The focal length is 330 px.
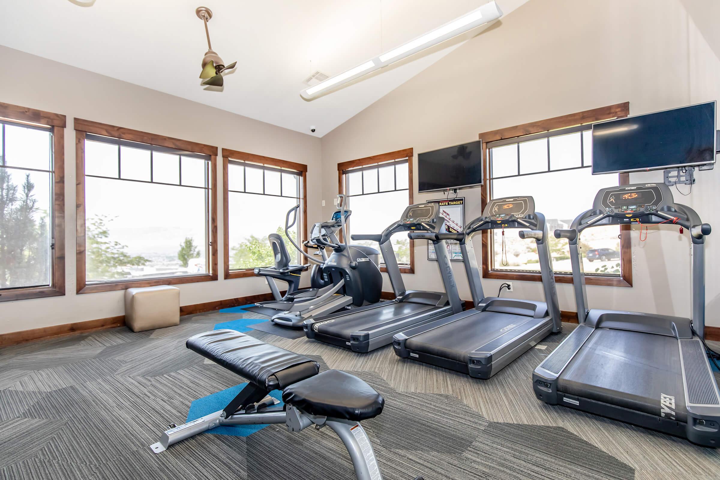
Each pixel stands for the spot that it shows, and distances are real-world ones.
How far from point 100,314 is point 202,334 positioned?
3.37 metres

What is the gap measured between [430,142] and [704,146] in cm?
338

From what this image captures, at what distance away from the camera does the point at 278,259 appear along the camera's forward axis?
5.43 m

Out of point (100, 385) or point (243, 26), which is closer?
point (100, 385)

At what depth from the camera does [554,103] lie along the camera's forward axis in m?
4.57

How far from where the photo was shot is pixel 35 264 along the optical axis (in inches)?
164

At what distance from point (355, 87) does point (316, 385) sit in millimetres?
5615

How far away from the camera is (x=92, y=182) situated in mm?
4574

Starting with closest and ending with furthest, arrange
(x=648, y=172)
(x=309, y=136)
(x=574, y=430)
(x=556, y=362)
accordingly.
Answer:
(x=574, y=430) → (x=556, y=362) → (x=648, y=172) → (x=309, y=136)

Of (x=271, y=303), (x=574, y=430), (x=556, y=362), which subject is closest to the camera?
(x=574, y=430)

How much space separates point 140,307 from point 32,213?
1.72m

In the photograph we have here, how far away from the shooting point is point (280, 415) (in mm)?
1954

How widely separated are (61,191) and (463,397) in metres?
5.26

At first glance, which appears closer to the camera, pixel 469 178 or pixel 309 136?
pixel 469 178

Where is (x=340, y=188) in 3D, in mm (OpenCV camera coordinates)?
(-419, -1092, 7078)

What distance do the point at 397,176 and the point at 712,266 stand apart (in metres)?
4.38

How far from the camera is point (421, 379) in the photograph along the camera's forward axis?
283 centimetres

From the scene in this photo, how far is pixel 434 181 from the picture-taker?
5.46 metres

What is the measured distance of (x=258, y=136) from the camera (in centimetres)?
635

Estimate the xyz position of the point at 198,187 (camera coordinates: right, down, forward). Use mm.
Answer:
(-2744, -887, 5621)

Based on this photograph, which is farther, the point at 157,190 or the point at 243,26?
the point at 157,190

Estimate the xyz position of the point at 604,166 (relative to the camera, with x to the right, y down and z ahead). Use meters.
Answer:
(2.93, -0.88, 3.98)

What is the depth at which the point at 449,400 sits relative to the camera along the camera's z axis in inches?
96.7
